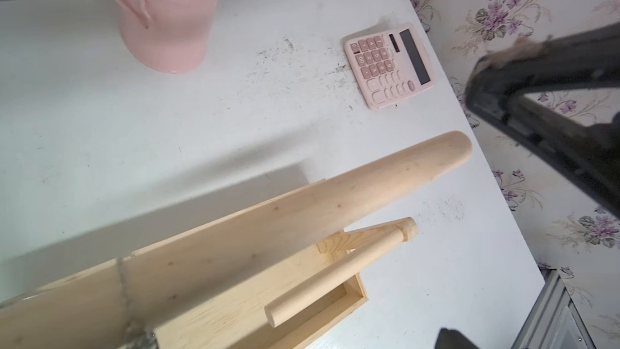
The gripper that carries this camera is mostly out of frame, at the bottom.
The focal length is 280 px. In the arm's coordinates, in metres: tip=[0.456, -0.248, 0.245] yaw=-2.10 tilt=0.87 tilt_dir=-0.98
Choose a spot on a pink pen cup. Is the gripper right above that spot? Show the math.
Pink pen cup: at (165, 17)
Where the gripper would land: (200, 298)
Error right in the image ≈ -0.064 m
Error up in the image ≈ 0.228 m
Image right, in the arm's axes = (cos(yaw), sin(yaw)) = (cos(-2.10), sin(-2.10)) = (-0.505, -0.863)
Image up, in the arm's axes = (-sin(yaw), cos(yaw)) = (0.863, -0.505)
Move = error right * image right + error up * image up = -0.064 * (-0.505, -0.863) + 0.228 * (0.863, -0.505) = (0.229, -0.060) m
Goal = tip + move = (0.456, -0.248) + (0.229, -0.060) = (0.685, -0.308) m
Distance to move = sqrt(0.229^2 + (-0.060)^2) = 0.237 m
Lined up (within 0.02 m)? 0.237 >= 0.02, so no
